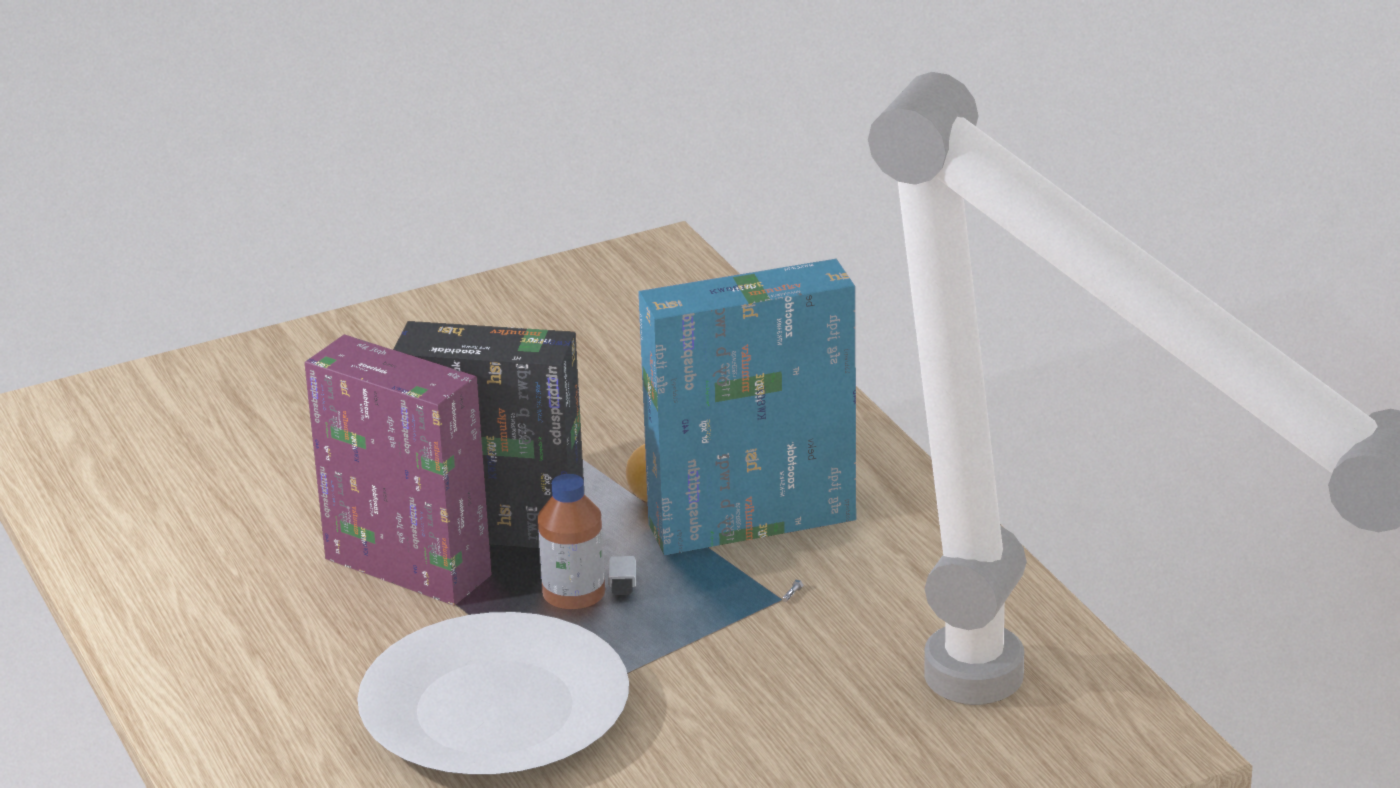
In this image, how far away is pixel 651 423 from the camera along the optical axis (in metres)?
3.088

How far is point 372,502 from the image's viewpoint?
3069 millimetres

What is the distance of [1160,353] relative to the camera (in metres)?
4.712

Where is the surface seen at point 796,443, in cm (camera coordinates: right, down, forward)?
(9.3, 4.8, 311.3)

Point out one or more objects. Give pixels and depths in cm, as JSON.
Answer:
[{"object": "bottle", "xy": [571, 546], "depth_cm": 302.6}, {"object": "plug", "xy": [622, 574], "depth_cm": 308.7}]

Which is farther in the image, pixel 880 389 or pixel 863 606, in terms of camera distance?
pixel 880 389

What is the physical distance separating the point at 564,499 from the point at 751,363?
0.721ft

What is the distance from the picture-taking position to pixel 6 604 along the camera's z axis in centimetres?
424.3

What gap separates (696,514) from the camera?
3.122 m

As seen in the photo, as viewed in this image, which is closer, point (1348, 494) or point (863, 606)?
point (1348, 494)

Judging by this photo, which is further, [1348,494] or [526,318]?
[526,318]

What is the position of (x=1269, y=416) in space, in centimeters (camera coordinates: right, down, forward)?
(45.0, 1.8, 255.1)

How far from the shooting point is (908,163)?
2668 millimetres

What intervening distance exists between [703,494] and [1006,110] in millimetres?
2420

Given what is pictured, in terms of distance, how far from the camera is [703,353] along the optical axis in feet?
9.949

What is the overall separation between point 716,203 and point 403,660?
7.440 feet

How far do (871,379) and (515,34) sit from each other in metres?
1.346

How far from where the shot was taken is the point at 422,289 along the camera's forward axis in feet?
11.832
